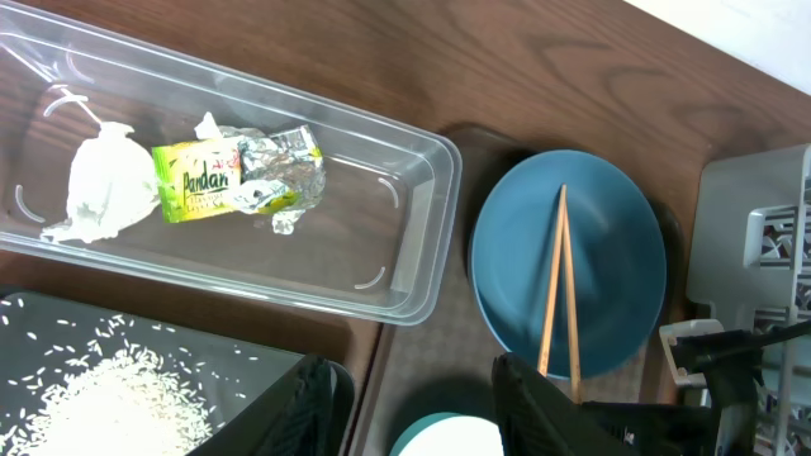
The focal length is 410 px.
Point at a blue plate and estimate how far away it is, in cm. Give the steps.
Pixel: (617, 246)
Edges: (473, 237), (665, 284)
Size in the image = sqrt((665 - 473)**2 + (284 - 237)**2) = 198 px
True size ~ 18.7 cm
Depth = focal length * true size / size in the image = 410 * 18.7 / 198 = 38.7 cm
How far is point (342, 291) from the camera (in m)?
0.354
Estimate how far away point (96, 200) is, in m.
0.276
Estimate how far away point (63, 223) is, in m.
0.276
